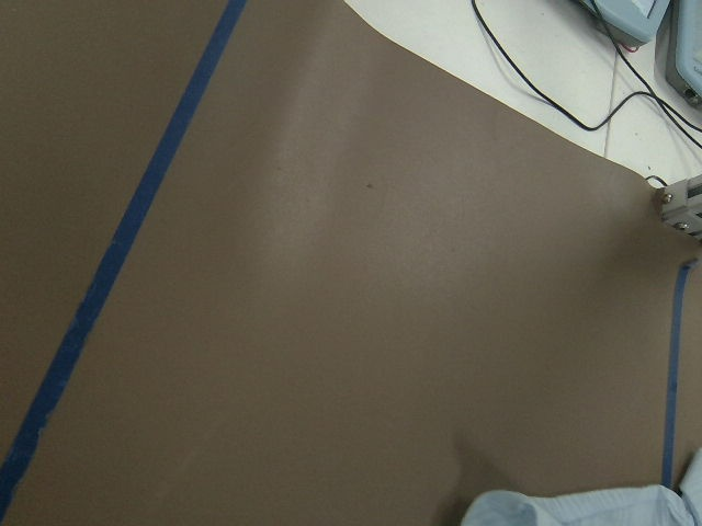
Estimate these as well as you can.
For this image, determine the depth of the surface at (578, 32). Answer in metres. 0.614 metres.
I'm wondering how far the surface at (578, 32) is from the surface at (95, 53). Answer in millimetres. About 556 millimetres, straight-line.
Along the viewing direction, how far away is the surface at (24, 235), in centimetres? About 24.9 centimetres.
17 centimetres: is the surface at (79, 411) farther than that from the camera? Yes
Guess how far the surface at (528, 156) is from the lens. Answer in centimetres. The surface at (528, 156) sits about 38.9 centimetres away.
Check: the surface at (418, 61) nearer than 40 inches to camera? Yes
